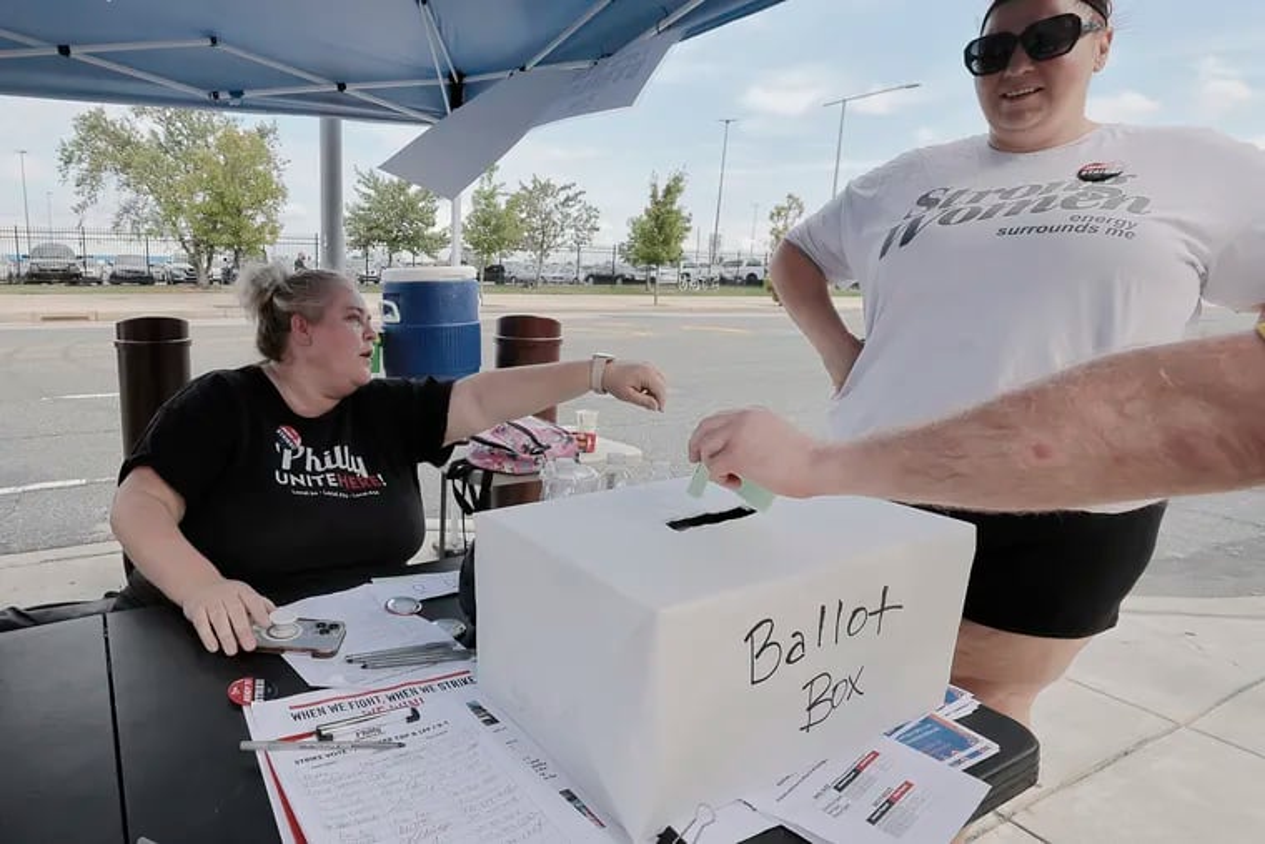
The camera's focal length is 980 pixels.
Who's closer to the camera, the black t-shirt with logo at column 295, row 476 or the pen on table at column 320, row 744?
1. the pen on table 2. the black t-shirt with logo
1
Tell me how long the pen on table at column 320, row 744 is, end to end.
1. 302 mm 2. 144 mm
2
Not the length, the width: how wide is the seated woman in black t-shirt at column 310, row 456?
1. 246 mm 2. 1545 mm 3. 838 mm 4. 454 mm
4
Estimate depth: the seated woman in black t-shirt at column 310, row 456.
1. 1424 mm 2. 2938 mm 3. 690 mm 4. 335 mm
1
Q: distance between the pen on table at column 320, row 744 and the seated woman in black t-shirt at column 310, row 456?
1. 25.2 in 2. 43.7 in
1
